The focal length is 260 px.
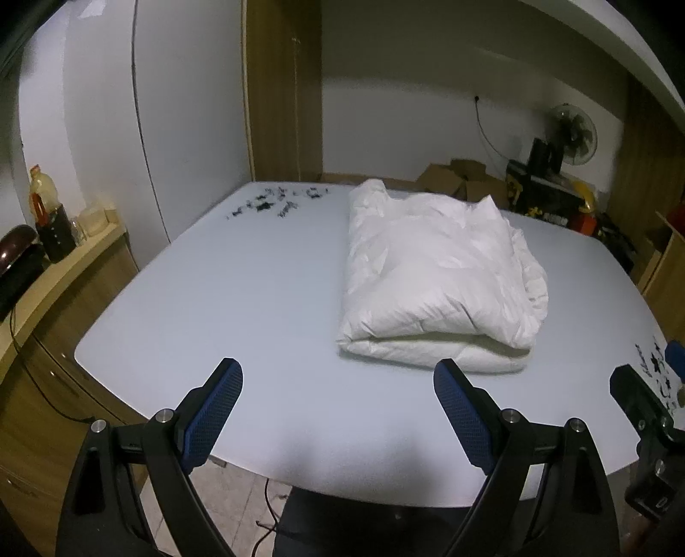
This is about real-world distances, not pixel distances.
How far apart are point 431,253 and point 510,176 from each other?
182.1cm

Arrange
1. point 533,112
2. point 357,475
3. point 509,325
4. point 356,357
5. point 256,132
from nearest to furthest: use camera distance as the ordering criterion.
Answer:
point 357,475 < point 509,325 < point 356,357 < point 256,132 < point 533,112

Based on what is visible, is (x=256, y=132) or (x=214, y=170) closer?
(x=214, y=170)

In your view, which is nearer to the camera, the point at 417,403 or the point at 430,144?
the point at 417,403

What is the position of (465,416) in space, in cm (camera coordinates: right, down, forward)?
(4.6, 4.8, 8.0)

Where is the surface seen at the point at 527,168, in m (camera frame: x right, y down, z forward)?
(1.269, -0.786, 1.313)

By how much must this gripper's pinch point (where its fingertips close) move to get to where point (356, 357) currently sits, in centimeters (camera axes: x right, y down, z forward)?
(2.1, 5.0, 17.4)

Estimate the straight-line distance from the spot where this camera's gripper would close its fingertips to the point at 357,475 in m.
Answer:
0.152

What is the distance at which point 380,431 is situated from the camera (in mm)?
228

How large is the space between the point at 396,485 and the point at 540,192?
1837 millimetres

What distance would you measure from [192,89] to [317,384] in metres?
0.760

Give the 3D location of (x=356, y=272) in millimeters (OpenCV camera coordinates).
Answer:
(21, -16, 327)

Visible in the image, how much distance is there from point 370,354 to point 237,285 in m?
0.262

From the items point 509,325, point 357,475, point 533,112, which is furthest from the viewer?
point 533,112

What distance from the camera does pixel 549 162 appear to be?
1.184m

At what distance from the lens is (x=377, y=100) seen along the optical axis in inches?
61.59

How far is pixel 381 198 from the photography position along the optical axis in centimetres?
46.4

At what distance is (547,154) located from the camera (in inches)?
45.20

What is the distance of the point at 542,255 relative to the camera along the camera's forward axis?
1.548 feet

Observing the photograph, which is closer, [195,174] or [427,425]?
[427,425]

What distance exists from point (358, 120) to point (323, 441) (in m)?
2.034

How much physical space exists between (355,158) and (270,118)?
1058 mm

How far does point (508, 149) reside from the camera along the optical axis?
1.505m

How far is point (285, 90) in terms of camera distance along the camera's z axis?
103.7cm

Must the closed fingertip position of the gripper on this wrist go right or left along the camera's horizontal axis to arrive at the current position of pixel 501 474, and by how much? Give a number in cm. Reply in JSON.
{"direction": "right", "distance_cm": 4.3}

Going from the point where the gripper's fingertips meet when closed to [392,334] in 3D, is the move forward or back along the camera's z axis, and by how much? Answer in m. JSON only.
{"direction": "forward", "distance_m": 0.136}

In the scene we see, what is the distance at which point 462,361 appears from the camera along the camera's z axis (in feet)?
0.880
